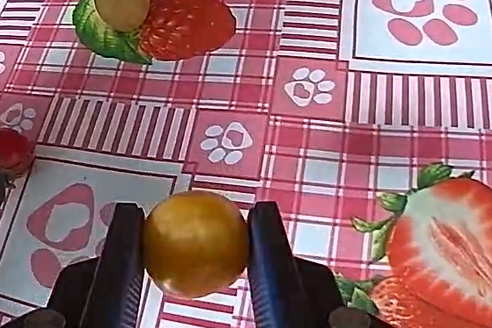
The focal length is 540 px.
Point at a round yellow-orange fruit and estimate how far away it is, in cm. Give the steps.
Location: (194, 246)
Edge pixels: (196, 190), (196, 298)
Apparent span = 298 - 190 = 108 px
Actual span ~ 2.4 cm
Distance = focal length * actual span / apparent span = 540 * 2.4 / 108 = 12.0 cm
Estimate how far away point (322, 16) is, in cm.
23.0
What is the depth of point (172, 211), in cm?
11.5
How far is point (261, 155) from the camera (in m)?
0.200
